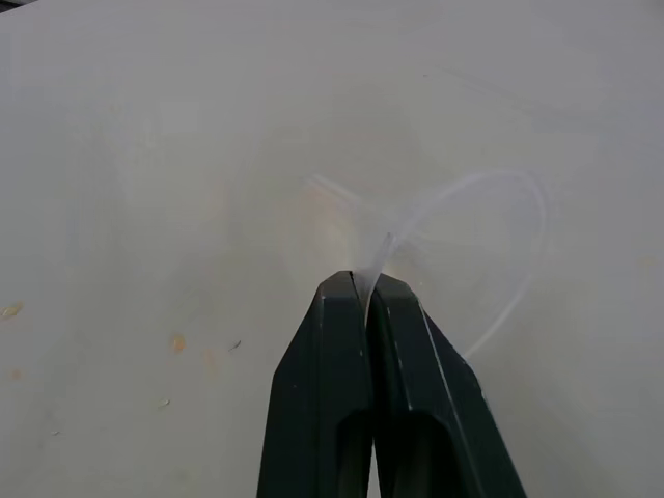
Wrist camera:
Compared with point [202, 352], is point [413, 308] closer to the camera?

Yes.

Between point [503, 446] and point [203, 212], which is nearer the lens?

point [503, 446]

which one closer to camera, point [387, 347] or point [234, 245]?

point [387, 347]

Where along the depth axis is point [418, 325], counting from the camera (m)?

0.069

Distance between point [387, 347] and point [203, 212] please
I need it in m.

0.111

How far is point [503, 446] away from point [418, 325] (m)?

0.022

Estimate the real-world distance between point [234, 245] and point [202, 352]. I need it in m.

0.040

